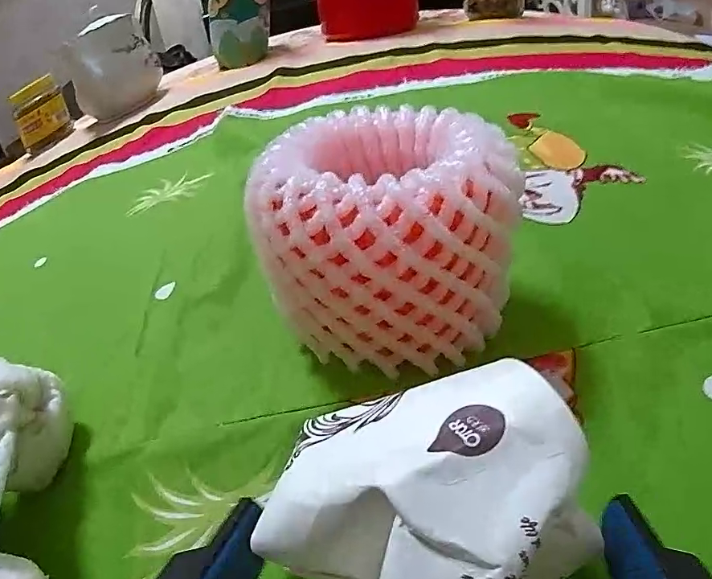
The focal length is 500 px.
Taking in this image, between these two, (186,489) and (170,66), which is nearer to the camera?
(186,489)

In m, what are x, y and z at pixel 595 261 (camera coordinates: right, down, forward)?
(0.098, -0.014, 0.188)

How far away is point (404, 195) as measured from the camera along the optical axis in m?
0.12

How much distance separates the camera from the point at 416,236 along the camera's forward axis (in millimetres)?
123

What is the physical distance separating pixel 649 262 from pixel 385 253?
0.13 m

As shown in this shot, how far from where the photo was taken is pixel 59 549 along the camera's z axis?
135 mm

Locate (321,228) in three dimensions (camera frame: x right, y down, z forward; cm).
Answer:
(-0.9, -1.6, 12.9)

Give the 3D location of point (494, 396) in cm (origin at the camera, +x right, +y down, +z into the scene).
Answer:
(2.6, 2.0, 9.0)

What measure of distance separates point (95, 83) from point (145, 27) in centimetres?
215.5

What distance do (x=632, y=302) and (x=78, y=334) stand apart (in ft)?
0.85

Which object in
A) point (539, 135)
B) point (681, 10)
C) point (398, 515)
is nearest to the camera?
point (398, 515)

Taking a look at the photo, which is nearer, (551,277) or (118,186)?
(551,277)

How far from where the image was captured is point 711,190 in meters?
0.22

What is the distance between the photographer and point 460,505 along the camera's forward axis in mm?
77

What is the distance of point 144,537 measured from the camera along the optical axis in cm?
13.4

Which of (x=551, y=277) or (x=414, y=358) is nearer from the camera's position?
(x=414, y=358)

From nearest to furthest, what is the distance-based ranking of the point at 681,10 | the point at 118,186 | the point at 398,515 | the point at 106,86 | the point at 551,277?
the point at 398,515 < the point at 551,277 < the point at 118,186 < the point at 106,86 < the point at 681,10

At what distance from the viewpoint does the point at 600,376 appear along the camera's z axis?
5.68 inches

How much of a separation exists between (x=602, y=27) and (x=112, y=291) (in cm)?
66.0

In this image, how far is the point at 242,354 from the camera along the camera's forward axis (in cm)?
18.7

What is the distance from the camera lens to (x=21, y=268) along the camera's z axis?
31.8cm

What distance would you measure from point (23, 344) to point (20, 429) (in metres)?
0.12

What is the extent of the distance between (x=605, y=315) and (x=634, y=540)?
0.10 metres
